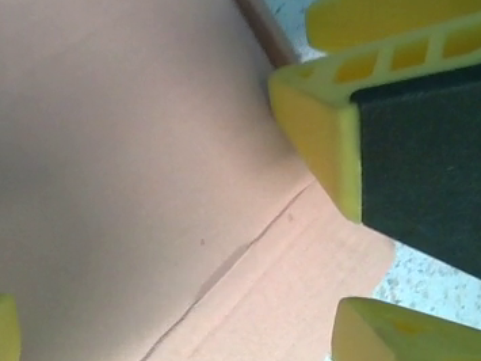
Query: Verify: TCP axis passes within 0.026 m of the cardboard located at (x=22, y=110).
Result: no
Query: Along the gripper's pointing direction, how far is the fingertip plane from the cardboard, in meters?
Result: 0.034 m
